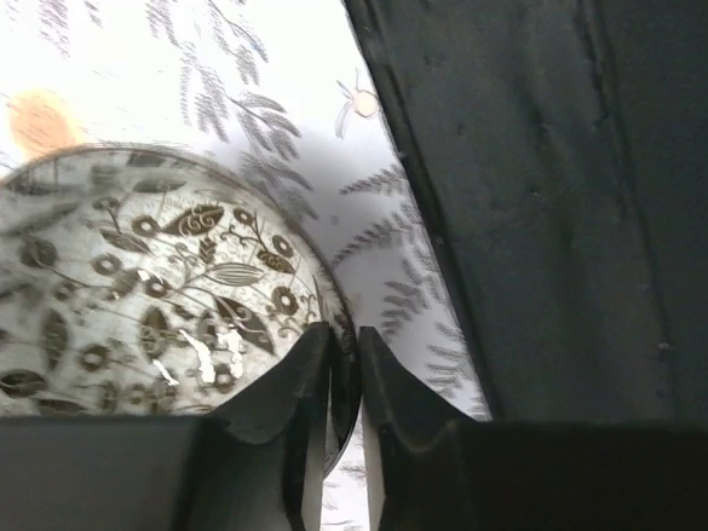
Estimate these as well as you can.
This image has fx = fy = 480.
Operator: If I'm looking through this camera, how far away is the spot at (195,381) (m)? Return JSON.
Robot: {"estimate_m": 0.173}
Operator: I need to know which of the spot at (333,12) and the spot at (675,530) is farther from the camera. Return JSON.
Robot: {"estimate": "spot at (333,12)"}
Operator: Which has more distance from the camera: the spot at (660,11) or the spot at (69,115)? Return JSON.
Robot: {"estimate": "spot at (69,115)"}
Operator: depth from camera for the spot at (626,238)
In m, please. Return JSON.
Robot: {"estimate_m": 0.164}
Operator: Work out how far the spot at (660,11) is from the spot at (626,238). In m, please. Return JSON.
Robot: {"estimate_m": 0.070}
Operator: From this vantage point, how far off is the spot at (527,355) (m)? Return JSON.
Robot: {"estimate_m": 0.180}
